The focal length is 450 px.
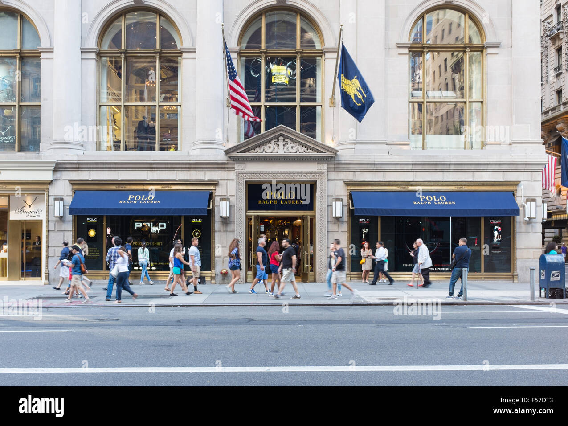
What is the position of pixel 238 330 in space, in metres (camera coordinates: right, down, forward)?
(-0.98, 2.53, 9.72)

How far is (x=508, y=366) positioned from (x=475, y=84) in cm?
1690

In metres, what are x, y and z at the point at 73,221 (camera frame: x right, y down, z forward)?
(-9.11, 0.36, 19.62)

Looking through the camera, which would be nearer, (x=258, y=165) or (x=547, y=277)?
(x=547, y=277)

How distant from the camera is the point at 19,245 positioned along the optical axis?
2005 cm

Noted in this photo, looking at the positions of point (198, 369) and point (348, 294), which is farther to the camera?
point (348, 294)

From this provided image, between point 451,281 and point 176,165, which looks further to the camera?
point 176,165

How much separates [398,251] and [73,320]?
1318 centimetres

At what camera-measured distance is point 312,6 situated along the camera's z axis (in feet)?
66.1

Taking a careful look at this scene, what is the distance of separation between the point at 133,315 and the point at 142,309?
3.72 ft

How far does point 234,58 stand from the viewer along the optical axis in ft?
66.3

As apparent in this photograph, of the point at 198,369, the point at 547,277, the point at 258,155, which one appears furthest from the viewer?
the point at 258,155

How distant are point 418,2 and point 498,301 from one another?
13597 millimetres

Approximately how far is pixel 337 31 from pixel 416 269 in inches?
430

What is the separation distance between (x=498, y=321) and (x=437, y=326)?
72.0 inches

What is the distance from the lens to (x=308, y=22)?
20.7 m

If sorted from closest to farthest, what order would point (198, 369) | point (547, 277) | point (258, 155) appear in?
point (198, 369)
point (547, 277)
point (258, 155)

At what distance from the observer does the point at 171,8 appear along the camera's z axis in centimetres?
2024

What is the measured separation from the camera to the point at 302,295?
15.6 metres

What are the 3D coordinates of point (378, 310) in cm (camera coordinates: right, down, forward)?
(267, 274, 1275)

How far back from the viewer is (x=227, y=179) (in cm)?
1964

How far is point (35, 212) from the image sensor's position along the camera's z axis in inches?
783

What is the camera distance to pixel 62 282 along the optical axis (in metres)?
17.9
